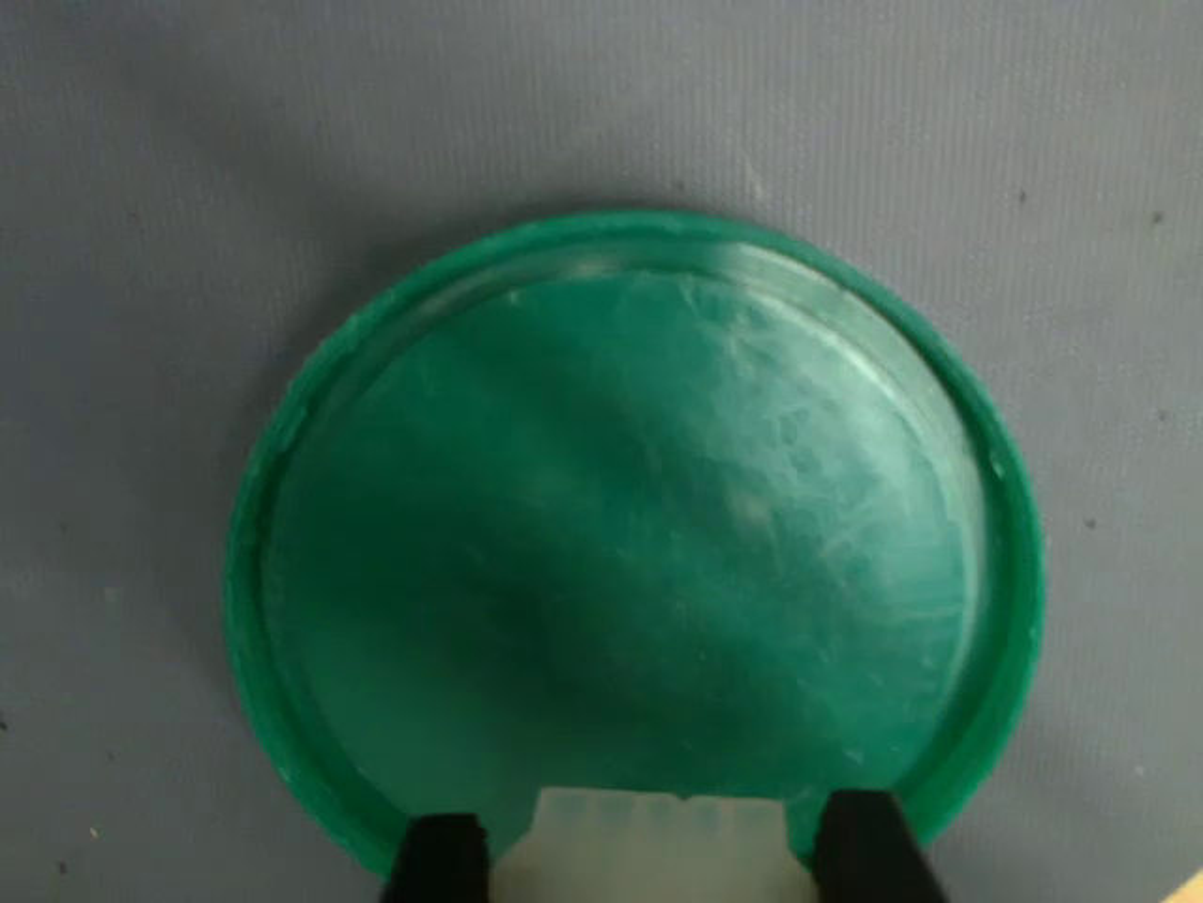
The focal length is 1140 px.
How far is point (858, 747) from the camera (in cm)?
13.5
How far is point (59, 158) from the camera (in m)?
0.117
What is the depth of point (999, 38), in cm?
11.3
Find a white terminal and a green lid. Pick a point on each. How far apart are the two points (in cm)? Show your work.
White terminal: at (649, 836), depth ≈ 10.0 cm
Green lid: at (640, 546), depth ≈ 12.7 cm
Gap across the image ≈ 2.3 cm
Depth gap = 12.7 - 10.0 = 2.7 cm
Distance = sqrt(gap across the image^2 + depth gap^2) = sqrt(2.3^2 + 2.7^2) = 3.5 cm
